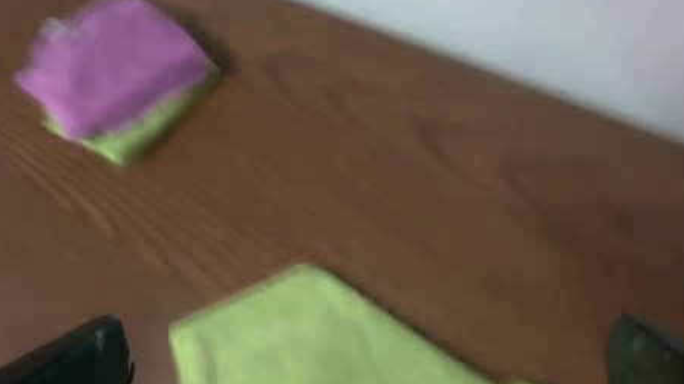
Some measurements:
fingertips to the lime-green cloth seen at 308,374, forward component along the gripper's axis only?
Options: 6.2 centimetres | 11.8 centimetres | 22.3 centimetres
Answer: 22.3 centimetres
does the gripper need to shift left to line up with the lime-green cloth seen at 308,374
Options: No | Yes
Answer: Yes
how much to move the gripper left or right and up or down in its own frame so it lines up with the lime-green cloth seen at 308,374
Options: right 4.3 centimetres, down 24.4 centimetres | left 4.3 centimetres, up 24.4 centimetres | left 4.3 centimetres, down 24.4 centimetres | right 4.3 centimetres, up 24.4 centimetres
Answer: left 4.3 centimetres, down 24.4 centimetres
